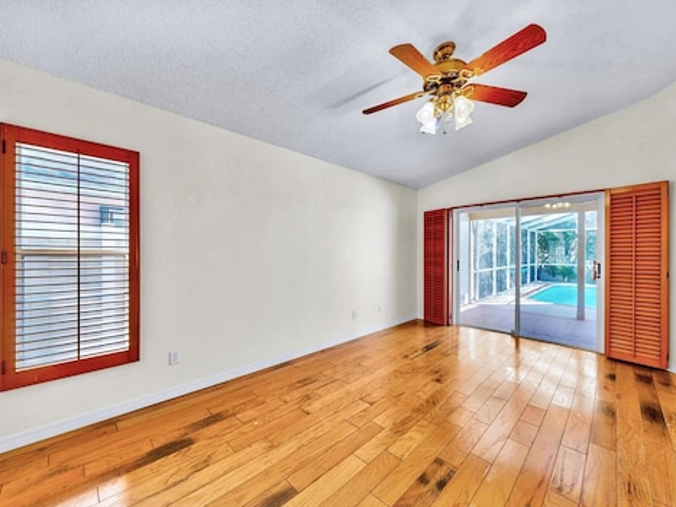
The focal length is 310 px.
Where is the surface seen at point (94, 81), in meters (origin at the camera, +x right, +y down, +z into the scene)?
(-1.73, -1.22, 2.22)

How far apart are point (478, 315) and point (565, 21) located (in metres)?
4.62

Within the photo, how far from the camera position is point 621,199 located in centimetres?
350

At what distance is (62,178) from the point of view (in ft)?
7.06

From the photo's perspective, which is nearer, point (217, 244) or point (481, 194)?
point (217, 244)

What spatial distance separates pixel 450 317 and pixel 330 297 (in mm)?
2235

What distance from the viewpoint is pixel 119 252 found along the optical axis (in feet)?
7.85

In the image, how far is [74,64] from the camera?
204 cm

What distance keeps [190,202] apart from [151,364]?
1.41m

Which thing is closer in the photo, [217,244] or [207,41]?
[207,41]

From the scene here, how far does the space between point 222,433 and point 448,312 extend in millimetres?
3919

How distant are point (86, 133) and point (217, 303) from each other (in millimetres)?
1678

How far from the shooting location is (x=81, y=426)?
225 centimetres

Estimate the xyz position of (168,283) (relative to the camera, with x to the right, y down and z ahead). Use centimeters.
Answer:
(-145, 26, 266)

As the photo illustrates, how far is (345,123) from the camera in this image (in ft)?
10.3

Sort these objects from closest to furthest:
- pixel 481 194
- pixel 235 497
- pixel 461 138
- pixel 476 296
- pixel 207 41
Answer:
pixel 235 497, pixel 207 41, pixel 461 138, pixel 481 194, pixel 476 296

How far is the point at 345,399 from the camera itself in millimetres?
2684

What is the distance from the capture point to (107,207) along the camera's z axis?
7.67ft

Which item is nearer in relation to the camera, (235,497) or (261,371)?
(235,497)

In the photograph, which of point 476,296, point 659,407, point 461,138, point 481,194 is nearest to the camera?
point 659,407

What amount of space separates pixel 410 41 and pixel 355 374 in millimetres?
2930

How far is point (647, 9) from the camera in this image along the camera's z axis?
2085 millimetres

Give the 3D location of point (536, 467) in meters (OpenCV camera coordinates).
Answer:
(1.17, 1.26, 1.82)
